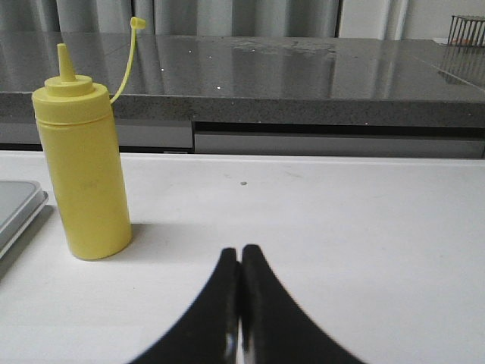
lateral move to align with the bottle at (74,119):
Left: 5.5 inches
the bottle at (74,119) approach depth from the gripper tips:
8.1 inches
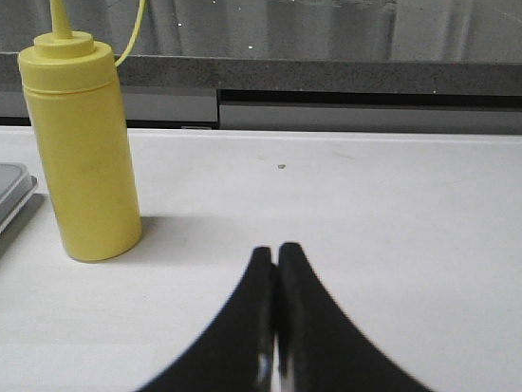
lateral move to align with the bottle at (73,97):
Left: 5.5 inches
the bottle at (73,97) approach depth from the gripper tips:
8.1 inches
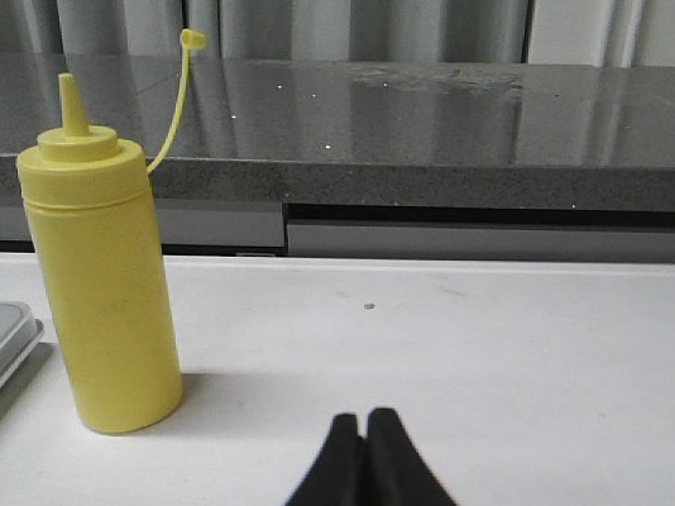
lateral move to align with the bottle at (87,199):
Left: 5.5 inches
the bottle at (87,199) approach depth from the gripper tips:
8.1 inches
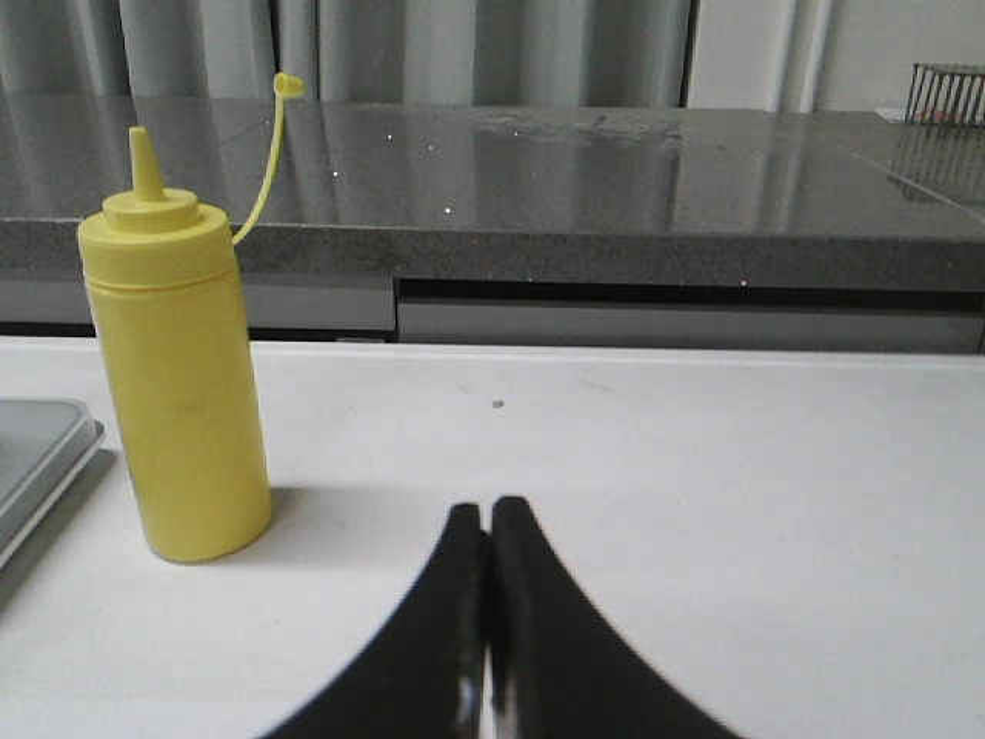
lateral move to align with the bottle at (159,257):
Left: 5.4 inches
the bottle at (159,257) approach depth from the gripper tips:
8.1 inches
